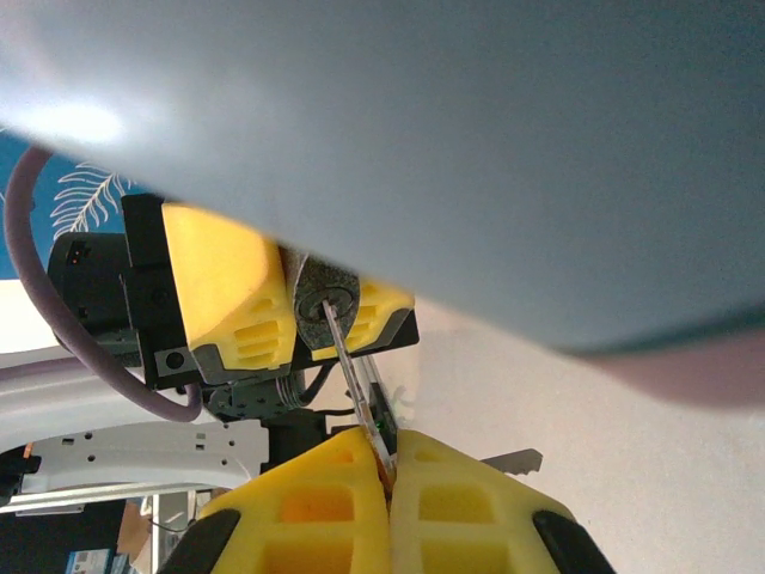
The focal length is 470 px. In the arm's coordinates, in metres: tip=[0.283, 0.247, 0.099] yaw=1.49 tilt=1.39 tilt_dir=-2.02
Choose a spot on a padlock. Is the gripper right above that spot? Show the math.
Padlock: at (326, 299)
Spot straight below the gripper: (751, 423)
Offset right in the image ~ -0.012 m
Offset up in the image ~ 0.030 m
Image right, in the arm's axes = (cos(yaw), sin(yaw)) = (cos(1.49), sin(1.49)) = (0.081, 0.997)
Image up, in the arm's axes = (-sin(yaw), cos(yaw)) = (-0.997, 0.081)
Move = offset right * image right + offset up * image up = -0.012 * (0.081, 0.997) + 0.030 * (-0.997, 0.081) = (-0.031, -0.010) m
Target = tip + move = (0.283, 0.247) + (-0.031, -0.010) = (0.252, 0.237) m
Length of the move = sqrt((-0.031)**2 + (-0.010)**2) = 0.033 m
Lined up (within 0.02 m)? 0.033 >= 0.02, so no
